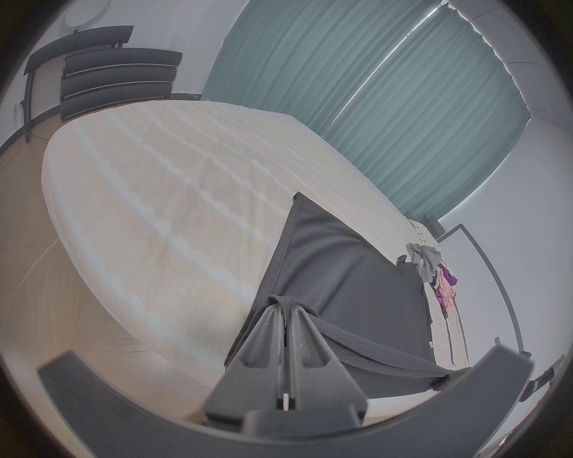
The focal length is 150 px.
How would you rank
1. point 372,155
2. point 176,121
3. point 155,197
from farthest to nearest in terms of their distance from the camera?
point 372,155, point 176,121, point 155,197

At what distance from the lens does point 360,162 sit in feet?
4.836

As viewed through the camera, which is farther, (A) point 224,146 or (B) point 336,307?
(A) point 224,146

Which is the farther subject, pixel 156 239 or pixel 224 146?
pixel 224 146

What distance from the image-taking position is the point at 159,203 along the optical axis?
6.02 inches

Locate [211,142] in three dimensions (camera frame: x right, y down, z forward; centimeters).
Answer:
(-15.8, -18.5, 28.2)

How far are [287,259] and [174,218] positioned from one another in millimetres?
152

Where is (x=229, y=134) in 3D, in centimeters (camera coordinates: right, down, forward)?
(-14.5, -24.1, 34.3)

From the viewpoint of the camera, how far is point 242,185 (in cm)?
25.6

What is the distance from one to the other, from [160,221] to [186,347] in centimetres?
13.2

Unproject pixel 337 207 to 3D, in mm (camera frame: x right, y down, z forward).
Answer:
(145, -63, 419)

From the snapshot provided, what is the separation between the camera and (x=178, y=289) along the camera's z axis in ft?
0.398

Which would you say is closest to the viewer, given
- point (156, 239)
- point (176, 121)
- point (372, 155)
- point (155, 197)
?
point (156, 239)

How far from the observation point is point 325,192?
0.433 m

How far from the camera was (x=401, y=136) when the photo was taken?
46.32 inches

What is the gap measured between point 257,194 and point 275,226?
0.069m

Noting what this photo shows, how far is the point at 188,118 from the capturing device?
0.949 feet

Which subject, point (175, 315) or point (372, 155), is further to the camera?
point (372, 155)

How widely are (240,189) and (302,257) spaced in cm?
14.9

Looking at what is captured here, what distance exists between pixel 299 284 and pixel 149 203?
0.684ft

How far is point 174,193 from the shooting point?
0.171 m

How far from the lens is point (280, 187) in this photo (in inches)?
12.49

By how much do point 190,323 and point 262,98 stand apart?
6.770 feet
